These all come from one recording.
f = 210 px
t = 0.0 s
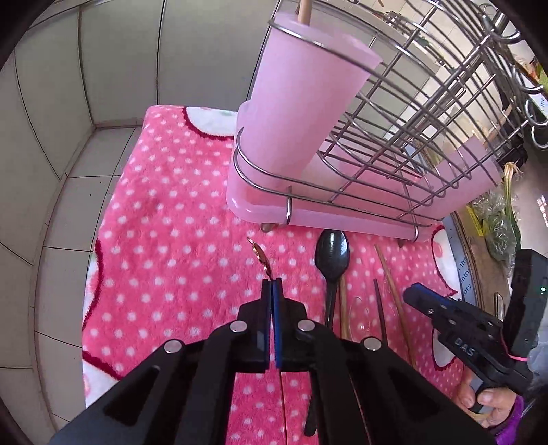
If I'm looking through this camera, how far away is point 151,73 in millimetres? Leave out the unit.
566
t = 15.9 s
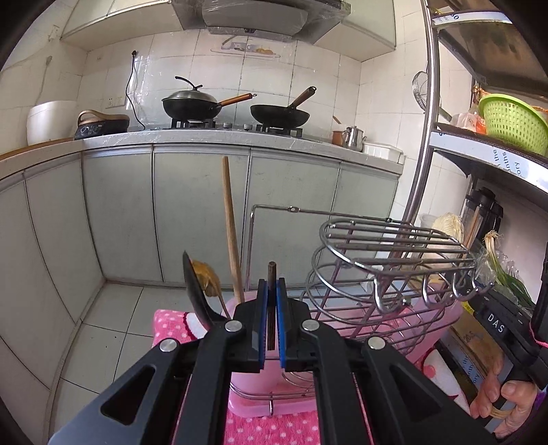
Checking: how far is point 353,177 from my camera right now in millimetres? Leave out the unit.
916
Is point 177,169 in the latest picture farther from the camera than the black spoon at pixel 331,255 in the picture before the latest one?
Yes.
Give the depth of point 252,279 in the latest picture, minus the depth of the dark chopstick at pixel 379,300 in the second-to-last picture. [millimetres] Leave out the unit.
864
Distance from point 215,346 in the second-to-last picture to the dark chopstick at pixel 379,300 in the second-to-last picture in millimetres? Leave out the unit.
197
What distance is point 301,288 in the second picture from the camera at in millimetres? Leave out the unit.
1158
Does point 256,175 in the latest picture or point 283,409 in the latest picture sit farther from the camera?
point 256,175 in the latest picture
